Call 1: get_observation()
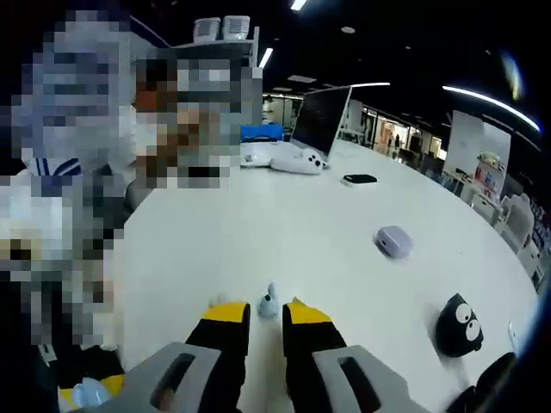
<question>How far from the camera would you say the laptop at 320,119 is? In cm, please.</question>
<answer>Roughly 51.4 centimetres</answer>
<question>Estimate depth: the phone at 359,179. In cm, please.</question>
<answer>Roughly 40.6 centimetres</answer>
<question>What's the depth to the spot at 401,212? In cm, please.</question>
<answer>Roughly 29.8 centimetres</answer>
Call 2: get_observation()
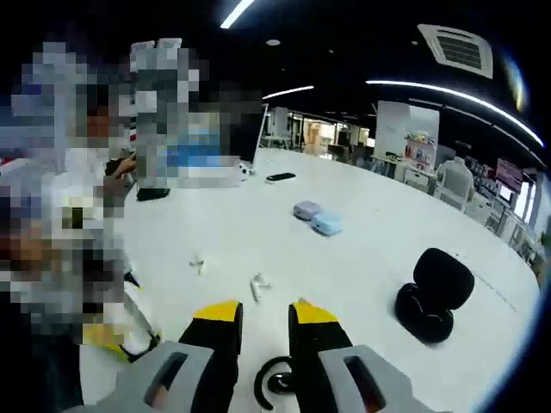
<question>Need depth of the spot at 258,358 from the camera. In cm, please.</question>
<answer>Roughly 11.4 centimetres</answer>
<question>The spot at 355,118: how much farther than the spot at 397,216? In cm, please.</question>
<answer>Roughly 408.5 centimetres</answer>
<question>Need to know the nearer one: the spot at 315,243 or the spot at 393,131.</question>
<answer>The spot at 315,243</answer>
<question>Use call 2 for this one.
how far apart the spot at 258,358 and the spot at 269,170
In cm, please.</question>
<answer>Roughly 66.7 centimetres</answer>
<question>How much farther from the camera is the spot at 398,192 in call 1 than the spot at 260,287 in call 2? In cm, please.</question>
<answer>21.4 centimetres</answer>
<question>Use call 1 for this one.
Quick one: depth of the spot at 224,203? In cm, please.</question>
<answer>Roughly 28.4 centimetres</answer>
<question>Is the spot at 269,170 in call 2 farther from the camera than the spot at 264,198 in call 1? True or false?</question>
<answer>True</answer>
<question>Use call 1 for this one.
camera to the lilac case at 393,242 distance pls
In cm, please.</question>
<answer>Roughly 19.0 centimetres</answer>
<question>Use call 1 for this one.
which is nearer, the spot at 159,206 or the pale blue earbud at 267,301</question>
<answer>The pale blue earbud at 267,301</answer>
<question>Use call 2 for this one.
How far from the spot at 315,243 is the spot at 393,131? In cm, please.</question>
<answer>Roughly 477.9 centimetres</answer>
